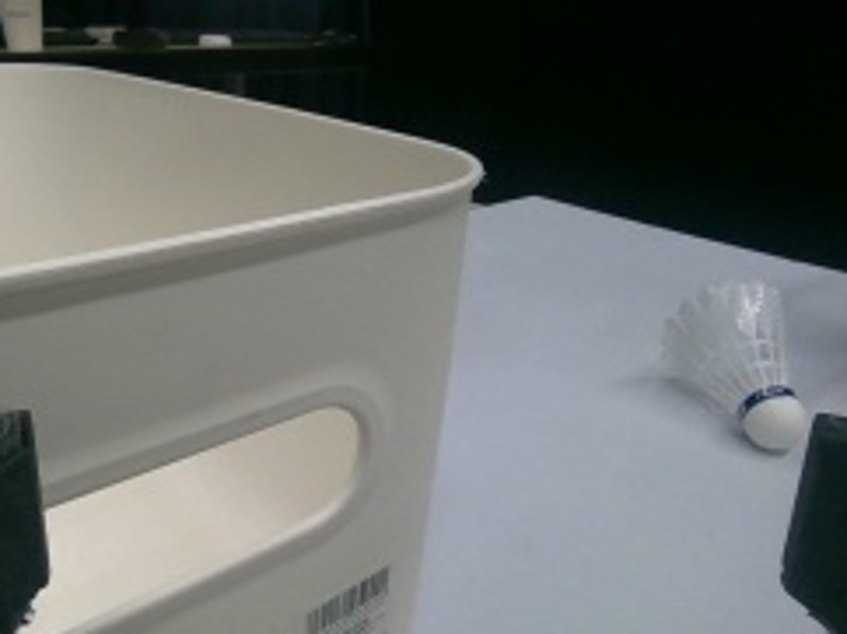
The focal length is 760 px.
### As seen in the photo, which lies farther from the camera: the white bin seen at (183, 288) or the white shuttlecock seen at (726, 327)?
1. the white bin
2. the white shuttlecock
2

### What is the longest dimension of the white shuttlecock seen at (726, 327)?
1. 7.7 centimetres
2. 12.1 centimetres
1

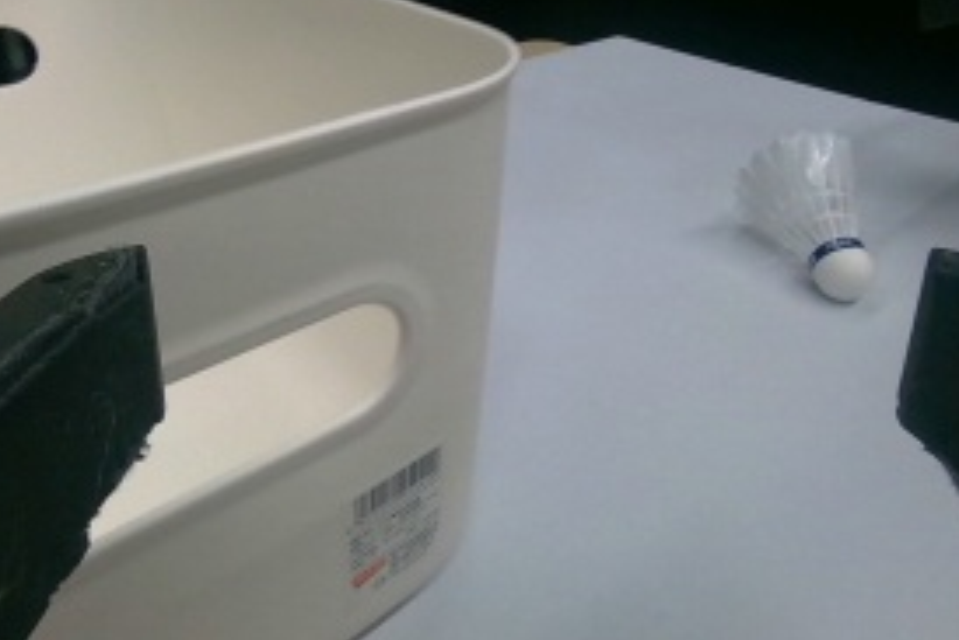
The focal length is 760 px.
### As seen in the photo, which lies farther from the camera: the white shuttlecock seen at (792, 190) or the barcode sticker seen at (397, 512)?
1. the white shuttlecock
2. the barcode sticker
1

